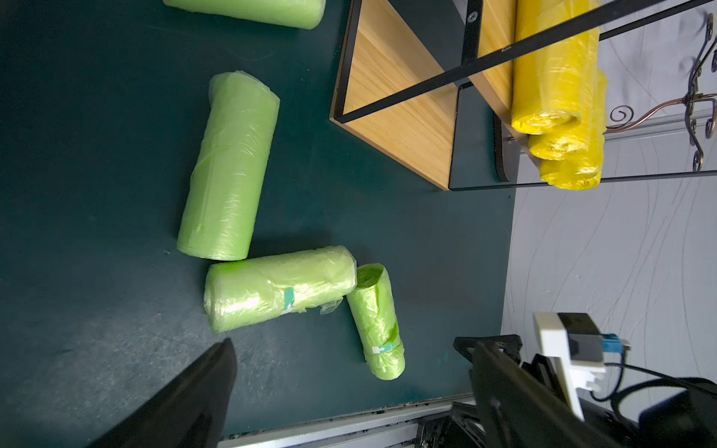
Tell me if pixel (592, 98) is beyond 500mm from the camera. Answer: No
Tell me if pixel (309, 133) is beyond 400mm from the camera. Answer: No
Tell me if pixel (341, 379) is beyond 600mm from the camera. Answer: No
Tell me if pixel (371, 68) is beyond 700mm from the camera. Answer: No
